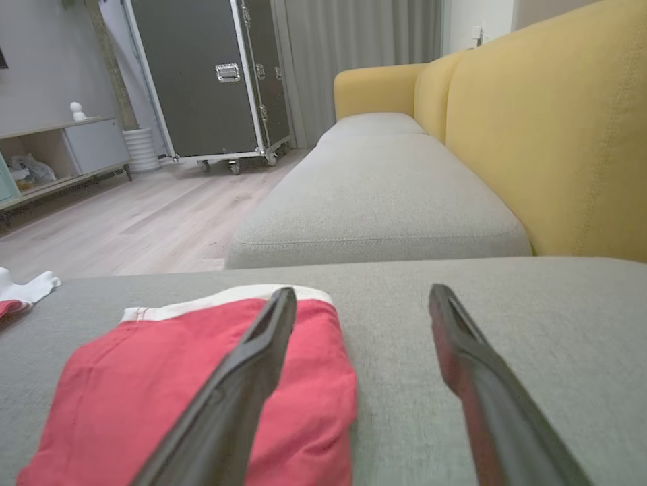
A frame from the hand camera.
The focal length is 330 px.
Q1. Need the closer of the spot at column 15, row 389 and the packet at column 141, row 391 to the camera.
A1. The packet at column 141, row 391 is closer.

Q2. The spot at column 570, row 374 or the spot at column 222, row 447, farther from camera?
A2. The spot at column 570, row 374.

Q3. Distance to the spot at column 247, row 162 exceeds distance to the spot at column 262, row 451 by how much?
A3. By about 2.850 m.

